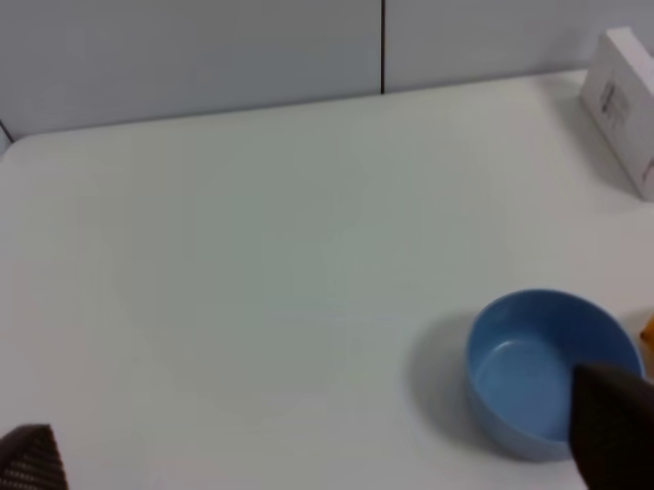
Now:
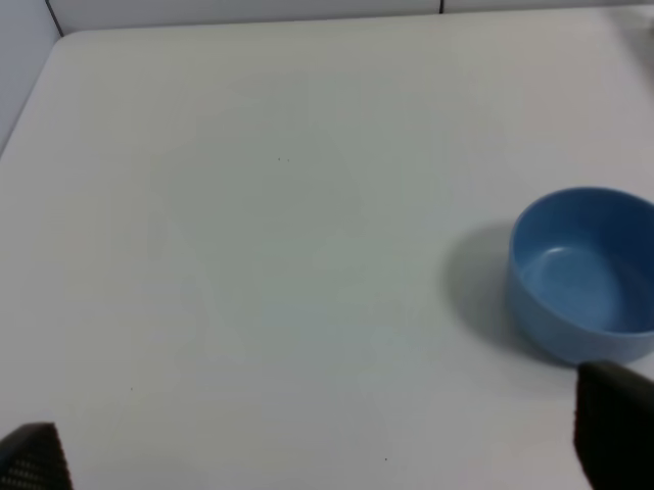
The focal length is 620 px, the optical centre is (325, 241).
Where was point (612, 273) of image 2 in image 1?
[561, 362]
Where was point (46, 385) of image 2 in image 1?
out of view
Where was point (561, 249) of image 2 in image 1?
[513, 342]
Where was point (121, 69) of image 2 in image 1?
[77, 174]
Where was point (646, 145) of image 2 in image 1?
[583, 222]
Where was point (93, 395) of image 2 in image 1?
out of view
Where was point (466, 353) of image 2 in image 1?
[435, 458]
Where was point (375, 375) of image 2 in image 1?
out of view
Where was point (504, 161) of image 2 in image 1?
[454, 249]
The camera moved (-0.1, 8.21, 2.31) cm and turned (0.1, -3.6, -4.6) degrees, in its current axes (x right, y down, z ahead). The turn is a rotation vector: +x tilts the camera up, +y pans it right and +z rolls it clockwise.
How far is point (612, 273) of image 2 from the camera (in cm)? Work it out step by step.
Match in image 1: (561, 362)
Lens distortion: small
With the camera's turn undone = (561, 362) rotated by (-0.1, 3.6, 4.6) degrees = (596, 387)
Shift in y = 387 - 273 = 114 px
Pixels from centre = 387 - 241 = 146 px
Depth = (focal length * move down - pixels from centre * move ahead) / shift = (620 * 8.21 - 146 * 2.31) / 114 = (5090.2 - 337.26) / 114 = 4752.94 / 114 = 41.7 cm
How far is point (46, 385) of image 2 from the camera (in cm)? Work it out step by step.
Match in image 1: out of view, so can't triangulate
Depth ≈ 38.3 cm
